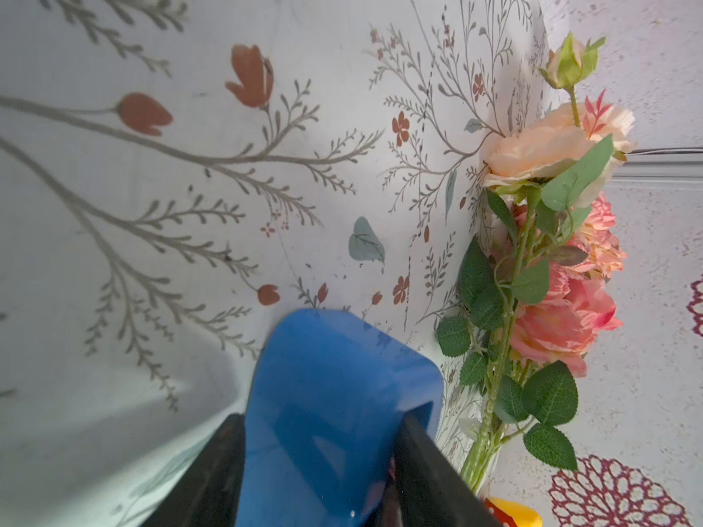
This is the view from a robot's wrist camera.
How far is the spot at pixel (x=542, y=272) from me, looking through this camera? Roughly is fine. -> 8 in
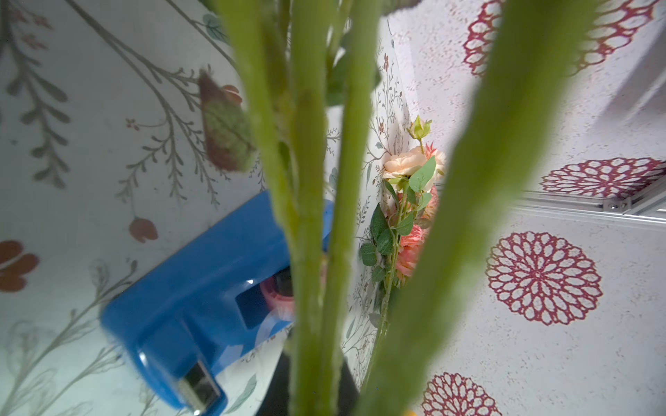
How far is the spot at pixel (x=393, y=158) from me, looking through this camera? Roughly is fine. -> 13 in
